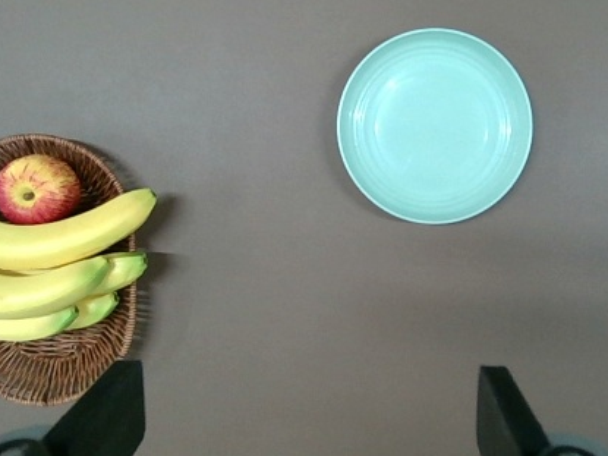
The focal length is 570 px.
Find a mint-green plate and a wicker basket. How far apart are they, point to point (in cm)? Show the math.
Mint-green plate: at (435, 109), depth: about 59.7 cm
Wicker basket: at (41, 373), depth: about 59.6 cm
Gap across the image: about 50.1 cm
Depth gap = 59.7 - 59.6 = 0.1 cm
Distance = sqrt(gap across the image^2 + depth gap^2) = sqrt(50.1^2 + 0.1^2) = 50.1 cm
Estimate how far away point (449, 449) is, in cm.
60.9
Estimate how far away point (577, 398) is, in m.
0.606
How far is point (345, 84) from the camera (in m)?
0.601
